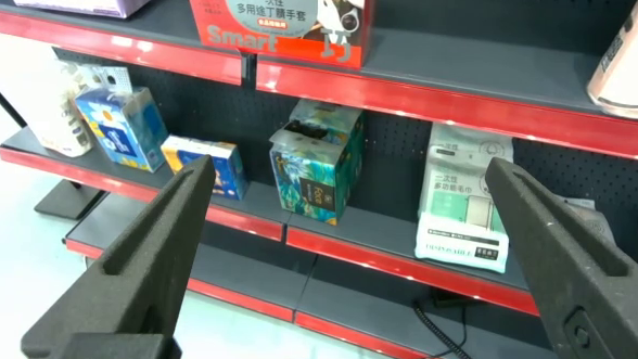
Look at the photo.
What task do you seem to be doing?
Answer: I seem to be reaching toward store-style shelves to pick up or arrange packaged goods.
quick q: the spot at pixel x=193, y=315 under 18 in from the cam? (Y/N)
Answer: N
Would the spot at pixel x=289, y=38 be more than 36 in from the camera in this shot? (Y/N)
Answer: N
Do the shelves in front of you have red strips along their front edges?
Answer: Yes, the shelves have red strips along their front edges.
Let me know the depth of the white-and-green pack @ x=469, y=204. (Unit: inches) Tell me briefly.
Answer: The camera is 26.8 in from the white-and-green pack @ x=469, y=204.
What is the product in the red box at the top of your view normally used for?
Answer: Its label says it holds multi-purpose nitrile gloves, which are normally worn to protect the hands.
Is it the case that the teal box @ x=318, y=161 is closer to the camera than the spot at pixel x=549, y=177? (Y/N)
Answer: Y
